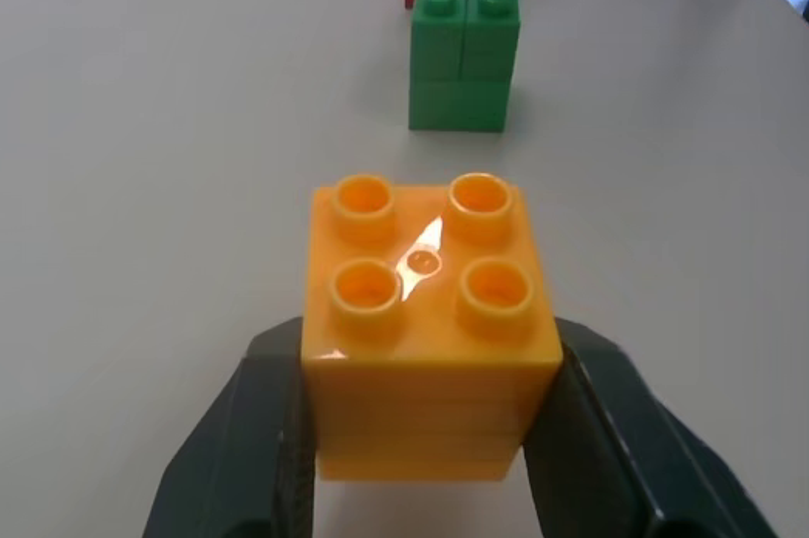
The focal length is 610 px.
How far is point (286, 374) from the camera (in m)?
0.07
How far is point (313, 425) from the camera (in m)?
0.09
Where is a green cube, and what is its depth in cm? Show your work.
Pixel: (440, 0)
Endpoints: (411, 22), (464, 24)
Apparent size = sqrt((464 - 411)^2 + (24 - 22)^2) = 53 px
Actual size: about 1.5 cm
Distance = focal length * actual size / apparent size = 610 * 1.5 / 53 = 17.3 cm
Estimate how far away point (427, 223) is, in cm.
8.8
